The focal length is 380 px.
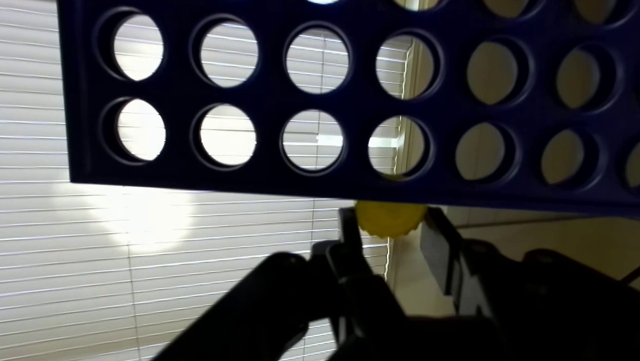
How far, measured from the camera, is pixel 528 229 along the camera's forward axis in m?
0.923

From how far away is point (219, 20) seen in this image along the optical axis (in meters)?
0.147

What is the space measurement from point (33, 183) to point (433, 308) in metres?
0.795

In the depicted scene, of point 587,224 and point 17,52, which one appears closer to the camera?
point 17,52

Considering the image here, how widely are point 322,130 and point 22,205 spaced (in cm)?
47.8

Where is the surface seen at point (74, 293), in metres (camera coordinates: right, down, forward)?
(-0.388, 0.179, 0.602)

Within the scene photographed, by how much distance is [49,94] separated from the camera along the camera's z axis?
0.538 metres

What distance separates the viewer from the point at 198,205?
64.7cm

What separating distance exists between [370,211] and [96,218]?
1.857 feet

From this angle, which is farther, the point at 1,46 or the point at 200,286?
the point at 200,286

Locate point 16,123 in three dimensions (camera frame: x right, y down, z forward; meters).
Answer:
(-0.420, -0.079, 0.531)

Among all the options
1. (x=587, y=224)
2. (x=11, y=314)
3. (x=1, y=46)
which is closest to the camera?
(x=1, y=46)

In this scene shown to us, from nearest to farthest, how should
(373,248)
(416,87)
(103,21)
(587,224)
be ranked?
(103,21) < (416,87) < (373,248) < (587,224)

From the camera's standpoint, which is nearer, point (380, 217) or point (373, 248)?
point (380, 217)

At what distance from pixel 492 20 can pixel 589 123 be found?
5.7 cm

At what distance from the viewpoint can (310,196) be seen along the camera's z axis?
6.14 inches

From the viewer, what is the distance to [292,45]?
2.133 ft

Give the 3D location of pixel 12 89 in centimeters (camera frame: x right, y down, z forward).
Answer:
(-41.9, -12.4, 52.2)

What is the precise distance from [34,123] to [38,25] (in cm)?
13.3

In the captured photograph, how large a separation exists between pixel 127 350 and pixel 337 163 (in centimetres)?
67.0

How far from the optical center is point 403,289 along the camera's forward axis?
0.824 m

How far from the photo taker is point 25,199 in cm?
55.1

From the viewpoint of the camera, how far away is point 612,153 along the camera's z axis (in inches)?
5.96
